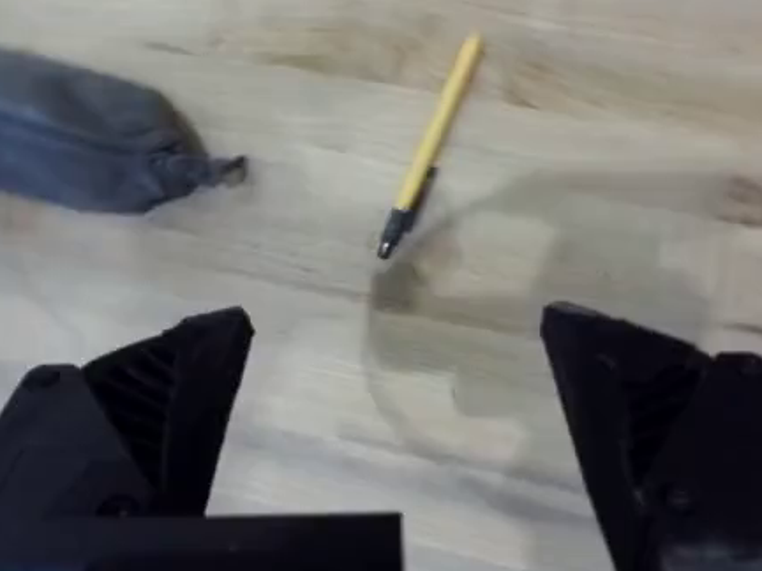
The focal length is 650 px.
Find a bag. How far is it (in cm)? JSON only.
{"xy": [14, 120], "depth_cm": 34.2}
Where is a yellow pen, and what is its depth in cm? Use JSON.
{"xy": [431, 145], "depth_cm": 38.7}
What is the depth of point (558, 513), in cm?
40.2
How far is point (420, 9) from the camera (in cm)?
38.8
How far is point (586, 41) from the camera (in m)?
0.378
